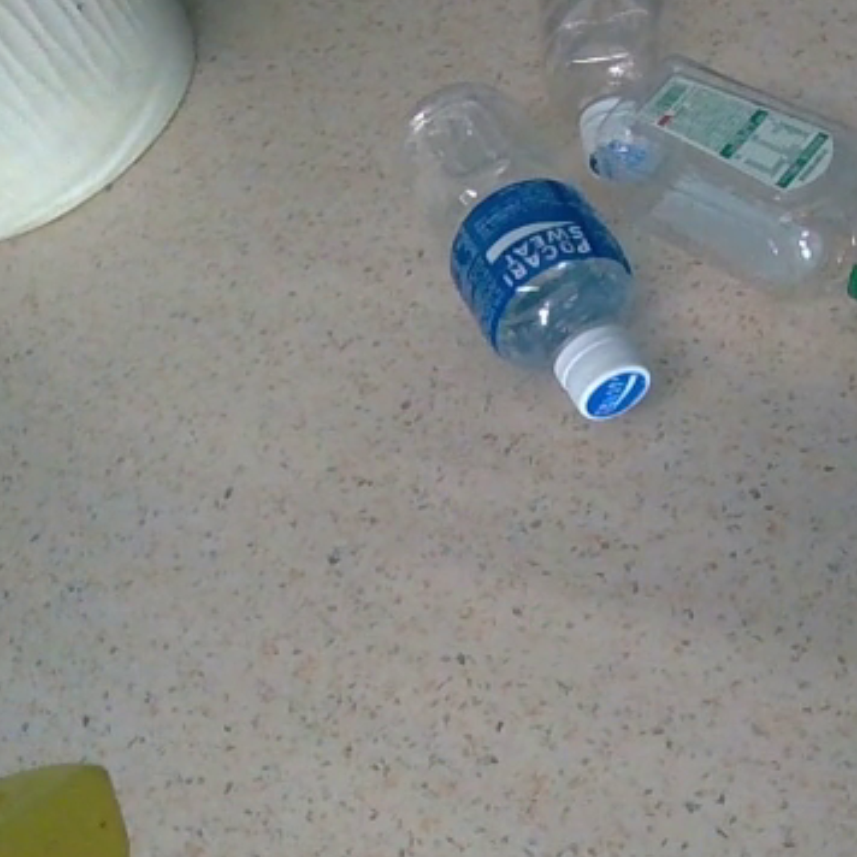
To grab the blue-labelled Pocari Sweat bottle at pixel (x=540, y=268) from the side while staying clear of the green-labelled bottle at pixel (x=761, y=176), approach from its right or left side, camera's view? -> Left.
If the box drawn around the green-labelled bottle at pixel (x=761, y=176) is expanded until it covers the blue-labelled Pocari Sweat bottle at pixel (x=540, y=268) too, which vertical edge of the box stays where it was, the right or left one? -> Right.
